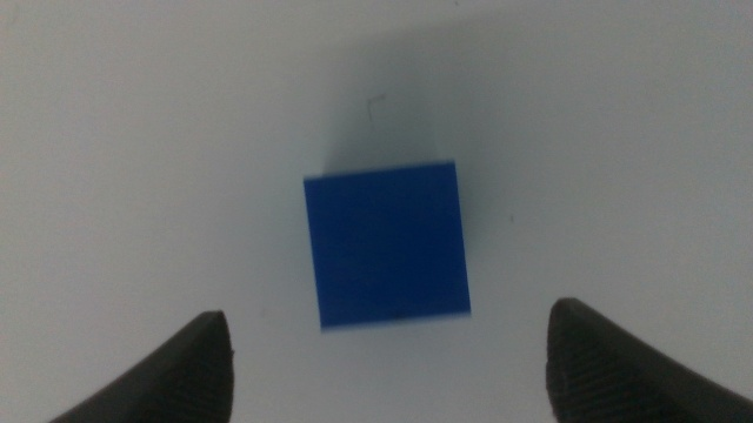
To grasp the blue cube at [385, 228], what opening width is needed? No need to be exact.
Looks like 5 cm.
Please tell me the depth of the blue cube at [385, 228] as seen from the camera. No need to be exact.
I'd say 18 cm.
